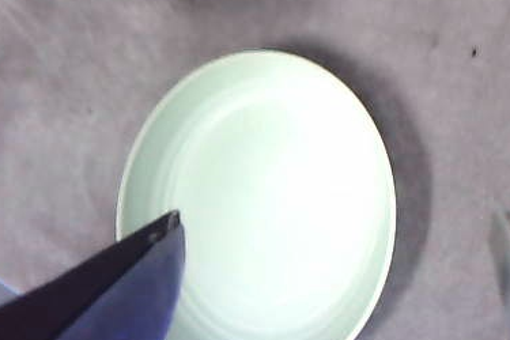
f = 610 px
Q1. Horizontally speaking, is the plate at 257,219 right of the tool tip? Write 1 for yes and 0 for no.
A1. 0

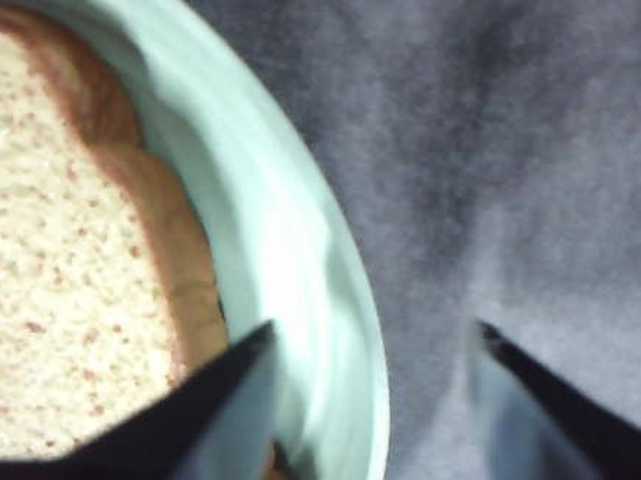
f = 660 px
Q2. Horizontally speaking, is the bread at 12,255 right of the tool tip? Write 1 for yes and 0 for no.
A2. 0

